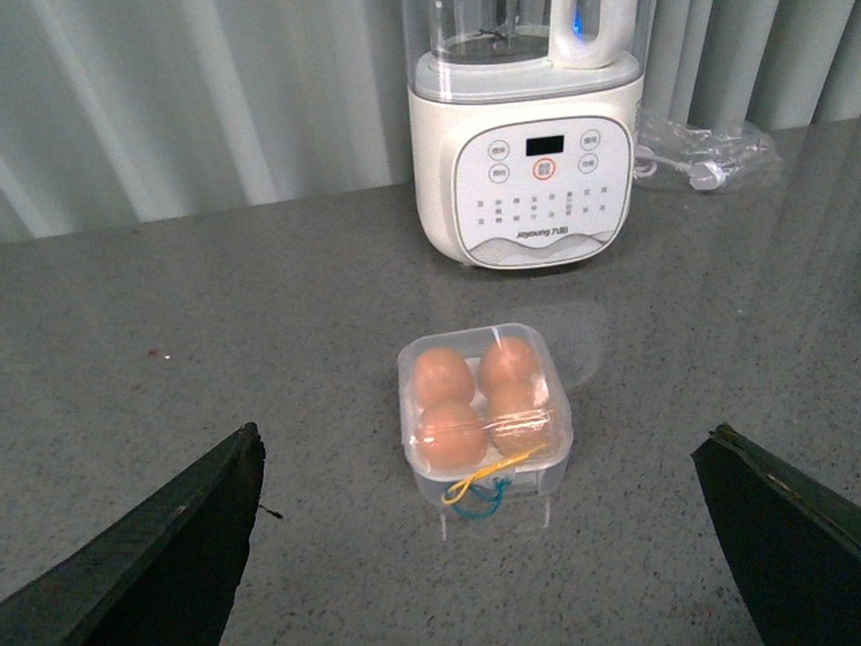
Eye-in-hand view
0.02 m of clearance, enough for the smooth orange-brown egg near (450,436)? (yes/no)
no
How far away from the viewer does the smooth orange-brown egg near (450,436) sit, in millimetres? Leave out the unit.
296
